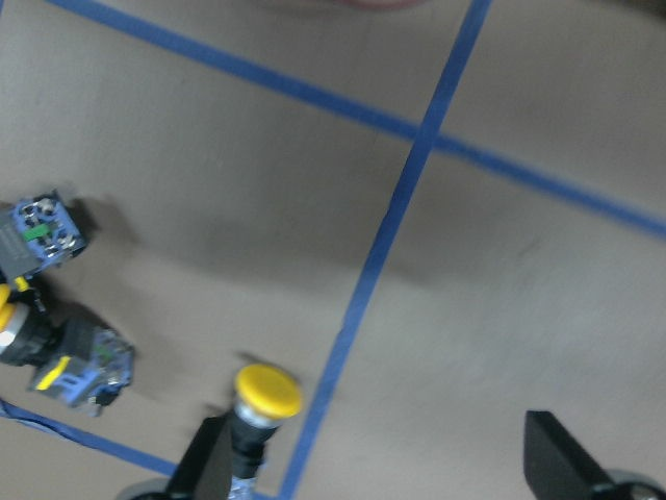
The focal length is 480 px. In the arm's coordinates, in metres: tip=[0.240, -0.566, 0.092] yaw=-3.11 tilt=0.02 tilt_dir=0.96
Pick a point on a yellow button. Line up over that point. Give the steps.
Yellow button: pixel (264, 388)
Spot straight below the gripper: (362, 328)
Error right in the picture ≈ -0.054 m
Error up in the picture ≈ -0.030 m
Picture right, in the arm's axes = (cos(yaw), sin(yaw)) = (cos(-3.11), sin(-3.11)) = (-1.000, -0.032)
Picture up, in the arm's axes = (-sin(yaw), cos(yaw)) = (0.032, -1.000)
Move = error right × picture right + error up × picture up = -0.054 × (-1.000, -0.032) + (-0.030) × (0.032, -1.000) = (0.053, 0.032) m
Goal = tip + move = (0.240, -0.566) + (0.053, 0.032) = (0.293, -0.534) m
Length of the move = √(0.053² + 0.032²) = 0.062 m
Lined up to begin with (within 0.02 m)? 0.062 ≥ 0.02, so no
